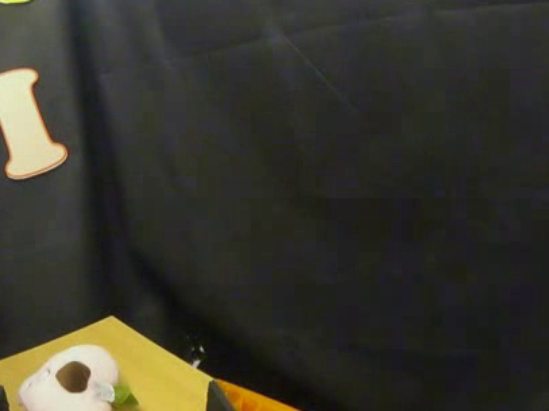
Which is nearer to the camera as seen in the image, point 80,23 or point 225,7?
point 225,7

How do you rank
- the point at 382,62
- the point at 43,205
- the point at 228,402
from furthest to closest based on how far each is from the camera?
the point at 43,205
the point at 382,62
the point at 228,402

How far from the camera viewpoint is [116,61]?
97.1cm

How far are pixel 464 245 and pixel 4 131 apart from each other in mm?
1029

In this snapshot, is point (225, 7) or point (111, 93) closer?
point (225, 7)

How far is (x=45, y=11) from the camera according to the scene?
921 millimetres

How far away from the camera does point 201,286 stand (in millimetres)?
1023

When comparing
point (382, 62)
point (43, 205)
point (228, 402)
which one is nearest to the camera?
point (228, 402)

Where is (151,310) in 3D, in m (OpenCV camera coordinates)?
(-0.316, 0.325, 1.094)

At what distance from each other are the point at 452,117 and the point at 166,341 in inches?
37.05

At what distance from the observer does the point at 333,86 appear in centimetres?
78.3

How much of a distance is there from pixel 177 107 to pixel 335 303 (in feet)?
1.978

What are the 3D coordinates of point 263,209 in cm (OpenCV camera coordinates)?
(-2.2, 1.0, 91.7)

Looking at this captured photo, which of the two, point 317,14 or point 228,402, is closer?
point 228,402

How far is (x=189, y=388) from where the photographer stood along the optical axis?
0.649 meters

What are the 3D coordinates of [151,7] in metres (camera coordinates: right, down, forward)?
(-0.257, -0.546, 0.908)

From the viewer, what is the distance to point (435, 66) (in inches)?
27.03

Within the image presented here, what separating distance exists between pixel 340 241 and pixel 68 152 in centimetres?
67.7

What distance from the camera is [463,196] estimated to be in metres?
0.730

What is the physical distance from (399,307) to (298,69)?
1.846ft

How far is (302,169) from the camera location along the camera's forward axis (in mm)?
858

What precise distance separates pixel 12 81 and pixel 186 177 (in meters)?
0.509

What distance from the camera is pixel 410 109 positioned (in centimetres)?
73.0
